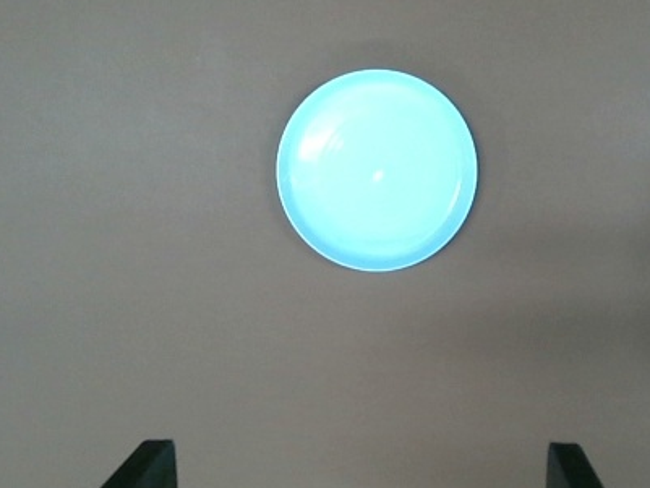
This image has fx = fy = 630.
the depth at the surface at column 566, row 231 (millimeters)? A rough figure will do. Don't use digits. five hundred eighty-three millimetres
Tell me how far into the scene the surface at column 4, row 316 sits, measured from the camera. [millimeters] A rough figure will do. Don't use digits. six hundred fifty-four millimetres
So how far away from us is the surface at column 49, row 78 in this picture (millimeters)? A rough figure will do. Don't use digits. six hundred twenty-three millimetres
Where along the depth axis is the surface at column 354, row 445, counting from the camera (millimeters)? A rough figure will do. Don't use digits. six hundred twenty-nine millimetres
distance camera the surface at column 174, row 415
[millimeters] A rough figure will do. Don't use digits. six hundred forty-six millimetres
Camera distance of the surface at column 72, row 297 (millimeters)? A rough figure will do. Don't use digits. six hundred forty-four millimetres
What's the spatial distance between the surface at column 566, row 231 and the surface at column 72, row 297 (millimeters)? A rough figure will do. Don't use digits. four hundred eighty-five millimetres
